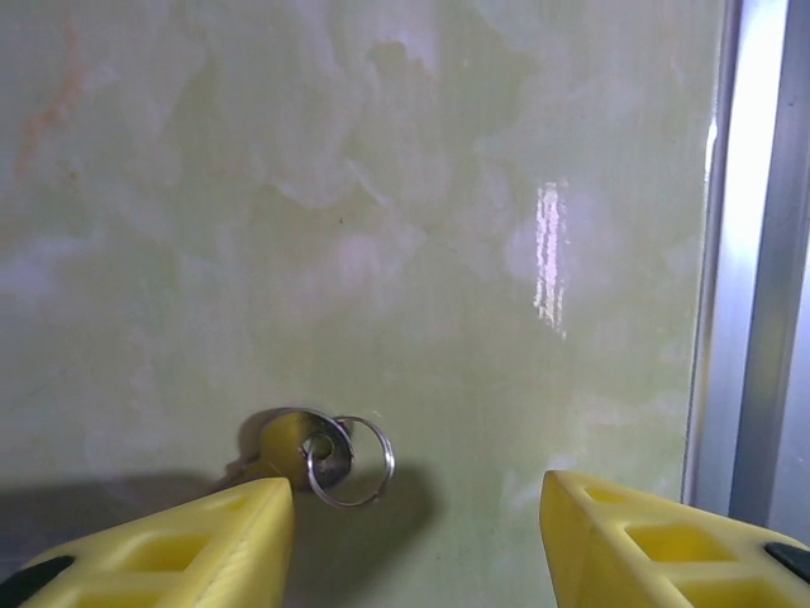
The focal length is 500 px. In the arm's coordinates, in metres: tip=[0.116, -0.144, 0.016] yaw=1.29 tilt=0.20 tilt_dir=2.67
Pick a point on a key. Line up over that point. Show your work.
Key: at (290, 445)
Spot straight below the gripper: (415, 469)
Error right in the picture ~ -0.025 m
Error up in the picture ~ 0.007 m
Picture right, in the arm's axes = (cos(yaw), sin(yaw)) = (cos(1.29), sin(1.29)) = (0.277, 0.961)
Picture up, in the arm's axes = (-sin(yaw), cos(yaw)) = (-0.961, 0.277)
Move = error right * picture right + error up * picture up = -0.025 * (0.277, 0.961) + 0.007 * (-0.961, 0.277) = (-0.014, -0.022) m
Goal = tip + move = (0.116, -0.144) + (-0.014, -0.022) = (0.102, -0.166) m
Distance to move = sqrt((-0.014)**2 + (-0.022)**2) = 0.026 m
Lined up before the move (within 0.02 m)? 0.026 >= 0.02, so no
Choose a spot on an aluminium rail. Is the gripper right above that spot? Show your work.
Aluminium rail: at (760, 255)
Spot straight below the gripper: (415, 469)
Error right in the picture ~ 0.069 m
Error up in the picture ~ 0.042 m
Picture right, in the arm's axes = (cos(yaw), sin(yaw)) = (cos(1.29), sin(1.29)) = (0.277, 0.961)
Picture up, in the arm's axes = (-sin(yaw), cos(yaw)) = (-0.961, 0.277)
Move = error right * picture right + error up * picture up = 0.069 * (0.277, 0.961) + 0.042 * (-0.961, 0.277) = (-0.021, 0.078) m
Goal = tip + move = (0.116, -0.144) + (-0.021, 0.078) = (0.095, -0.066) m
Distance to move = sqrt((-0.021)**2 + 0.078**2) = 0.081 m
Lined up (within 0.02 m)? 0.081 >= 0.02, so no
